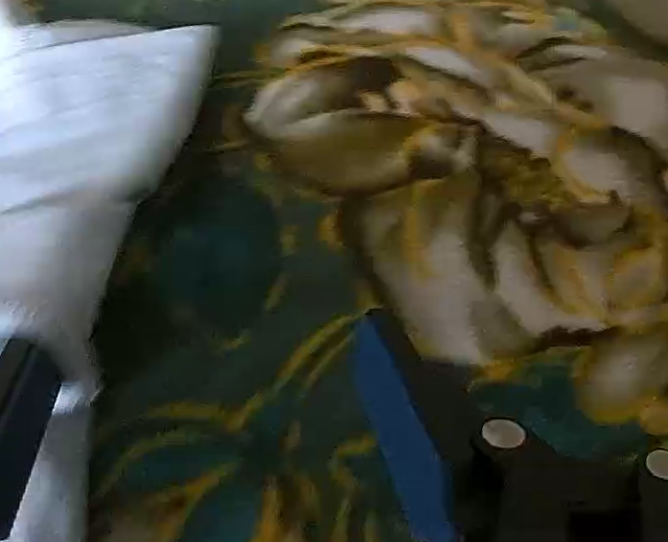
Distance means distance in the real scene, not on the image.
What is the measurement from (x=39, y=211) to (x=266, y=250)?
61 mm

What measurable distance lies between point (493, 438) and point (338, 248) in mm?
85

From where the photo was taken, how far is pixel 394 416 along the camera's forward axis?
9.5 cm

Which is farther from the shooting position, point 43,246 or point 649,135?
point 649,135

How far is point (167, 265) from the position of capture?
0.504 ft

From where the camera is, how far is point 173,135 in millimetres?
165

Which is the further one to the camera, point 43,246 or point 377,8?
point 377,8

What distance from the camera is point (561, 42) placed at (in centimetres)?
21.7

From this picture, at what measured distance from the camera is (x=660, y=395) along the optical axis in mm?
139

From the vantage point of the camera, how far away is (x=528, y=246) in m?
0.163

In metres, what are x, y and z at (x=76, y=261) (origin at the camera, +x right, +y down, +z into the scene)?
(-0.060, -0.001, 0.129)

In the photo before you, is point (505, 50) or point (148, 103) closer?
point (148, 103)

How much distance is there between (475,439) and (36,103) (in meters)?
0.163

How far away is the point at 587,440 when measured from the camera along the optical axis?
13.2 cm

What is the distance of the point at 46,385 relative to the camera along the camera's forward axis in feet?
0.309

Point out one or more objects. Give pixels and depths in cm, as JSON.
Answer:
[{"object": "big bed", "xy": [545, 105], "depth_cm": 19.5}, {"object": "flowery blanket", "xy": [593, 182], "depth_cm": 17.7}]

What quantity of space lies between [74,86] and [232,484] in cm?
13.2

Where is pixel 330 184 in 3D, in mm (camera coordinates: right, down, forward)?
(-1, -25, 170)
